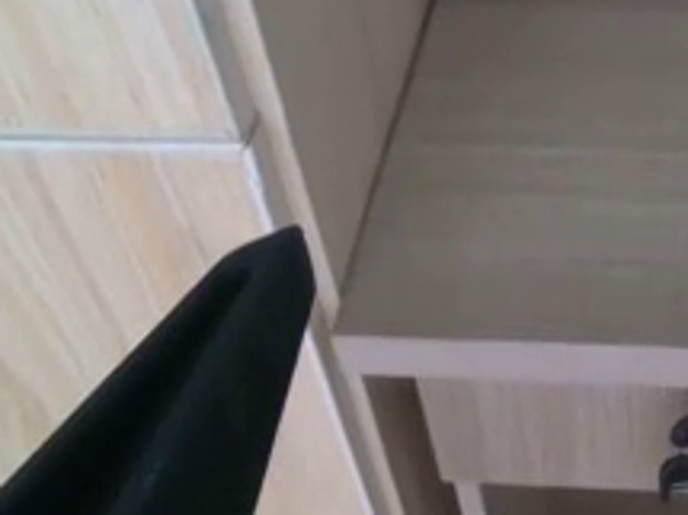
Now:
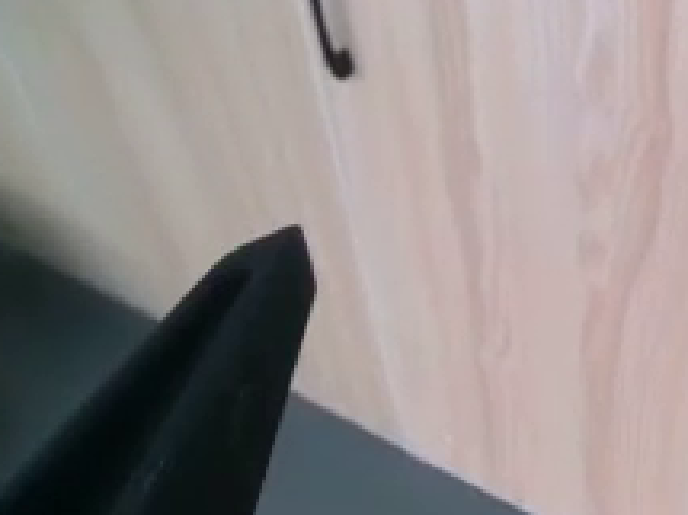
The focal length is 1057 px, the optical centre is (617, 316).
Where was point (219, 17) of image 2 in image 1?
out of view
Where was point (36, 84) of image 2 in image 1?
out of view
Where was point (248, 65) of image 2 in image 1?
out of view
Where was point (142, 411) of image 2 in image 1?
on the gripper
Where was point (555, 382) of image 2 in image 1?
out of view
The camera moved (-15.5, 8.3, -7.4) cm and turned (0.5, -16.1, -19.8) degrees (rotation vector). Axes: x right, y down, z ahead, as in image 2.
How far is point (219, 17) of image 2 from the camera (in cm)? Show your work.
Same point in image 1: out of view, so can't triangulate
Depth ~ 74.5 cm
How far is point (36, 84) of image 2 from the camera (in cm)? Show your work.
Same point in image 1: out of view, so can't triangulate
Depth ~ 94.5 cm
